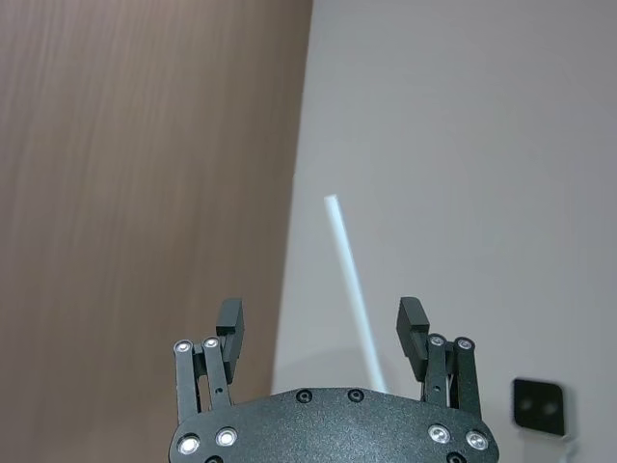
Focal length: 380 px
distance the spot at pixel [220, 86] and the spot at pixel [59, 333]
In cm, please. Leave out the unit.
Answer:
37.5
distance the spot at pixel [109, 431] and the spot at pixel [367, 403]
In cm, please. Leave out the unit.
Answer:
38.8
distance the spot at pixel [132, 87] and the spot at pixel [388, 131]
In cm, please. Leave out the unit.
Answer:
39.3
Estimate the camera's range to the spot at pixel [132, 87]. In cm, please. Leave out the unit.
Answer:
40.7
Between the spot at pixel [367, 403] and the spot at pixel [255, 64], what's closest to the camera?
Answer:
spot at pixel [367, 403]
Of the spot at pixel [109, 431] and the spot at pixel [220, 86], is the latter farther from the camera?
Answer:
yep
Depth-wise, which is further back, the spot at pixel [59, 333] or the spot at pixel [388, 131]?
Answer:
spot at pixel [388, 131]
